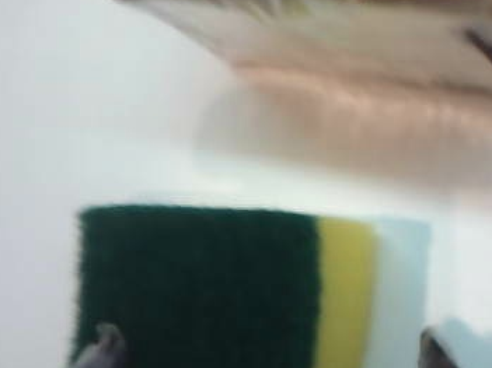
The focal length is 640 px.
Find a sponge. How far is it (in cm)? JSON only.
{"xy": [237, 307], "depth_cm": 13.8}
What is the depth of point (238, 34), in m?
0.15
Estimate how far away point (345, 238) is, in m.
0.15
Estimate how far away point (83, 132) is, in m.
0.22
